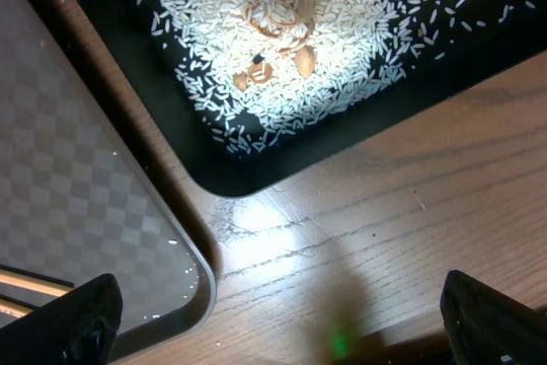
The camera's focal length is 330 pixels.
In the pointing direction, the distance still to close between the jaws and the black tray @ (x=539, y=26) is 11.8 cm.
To line the gripper up with the black tray @ (x=539, y=26), it needs to move 13.8 cm to the right.
